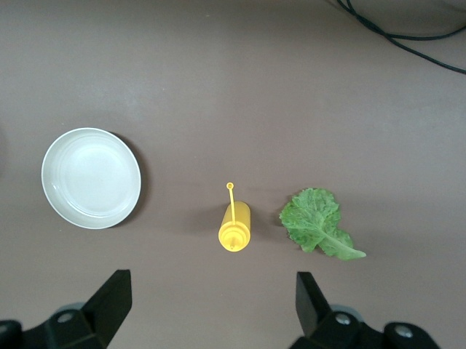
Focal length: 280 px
- In which direction, leftward or rightward from the camera, would a sideways sweep of the lettuce leaf bring it into contact with the yellow squeeze bottle near x=235, y=229?
Options: rightward | leftward
- leftward
- Taking x to grow rightward, would the offset dx = x_object - x_centre for the lettuce leaf be negative or positive?
Options: positive | negative
- positive
